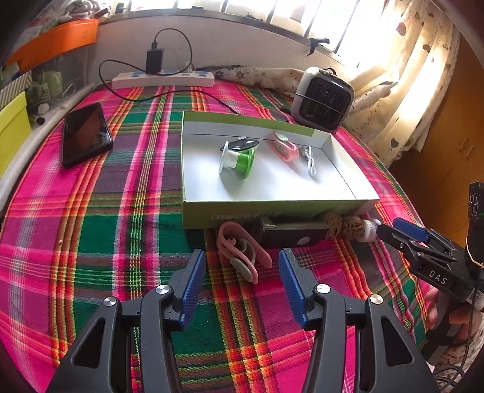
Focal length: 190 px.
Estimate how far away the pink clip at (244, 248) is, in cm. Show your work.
True span ≈ 2.5 cm
Opposite edges: (231, 263), (253, 238)
Span in pixels = √((253 - 231)² + (263 - 238)²) = 33 px
Distance = focal length × true span / span in pixels = 190 × 2.5 / 33 = 14.4 cm
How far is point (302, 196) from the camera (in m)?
0.210
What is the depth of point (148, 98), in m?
0.281
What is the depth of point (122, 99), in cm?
27.0
